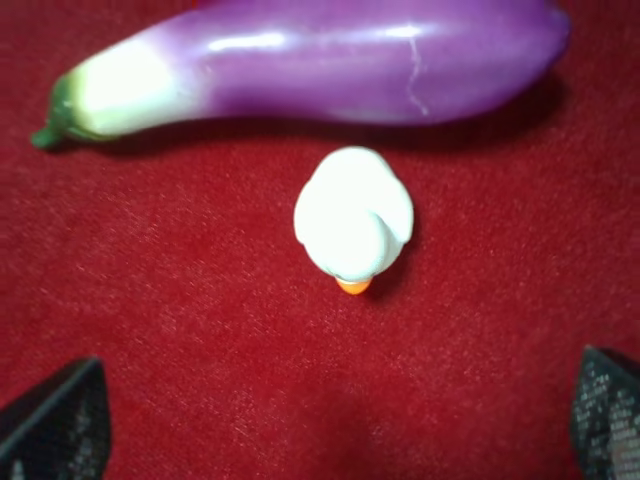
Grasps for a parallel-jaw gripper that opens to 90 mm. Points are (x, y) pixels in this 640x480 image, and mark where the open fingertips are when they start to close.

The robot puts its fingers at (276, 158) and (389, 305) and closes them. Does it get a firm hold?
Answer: Yes

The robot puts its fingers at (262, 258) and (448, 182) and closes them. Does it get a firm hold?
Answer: Yes

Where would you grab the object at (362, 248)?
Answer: [[270, 234], [438, 198]]

